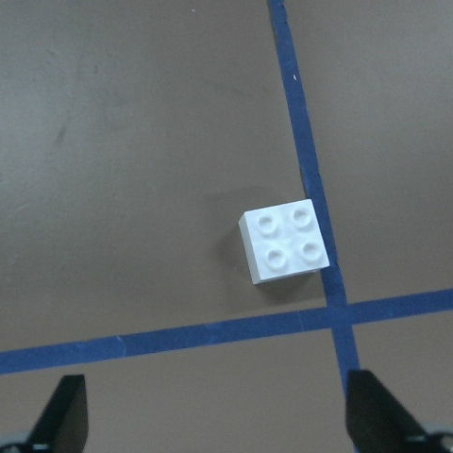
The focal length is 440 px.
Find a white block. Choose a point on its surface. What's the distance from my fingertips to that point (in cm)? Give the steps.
Where the fingertips would meet: pixel (213, 384), depth ≈ 16.0 cm
White block: pixel (283, 241), depth ≈ 19.3 cm
Ahead = object depth - fingertip depth = 19.3 - 16.0 = 3.3 cm
Right of the fingertips ≈ 3.3 cm
Down from the fingertips ≈ -5.1 cm
Total distance = sqrt(ahead^2 + right^2 + down^2) = sqrt(3.3^2 + 3.3^2 + (-5.1)^2) = 6.9 cm
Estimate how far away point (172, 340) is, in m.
0.20
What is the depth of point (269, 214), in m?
0.20
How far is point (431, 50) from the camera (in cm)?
24.1
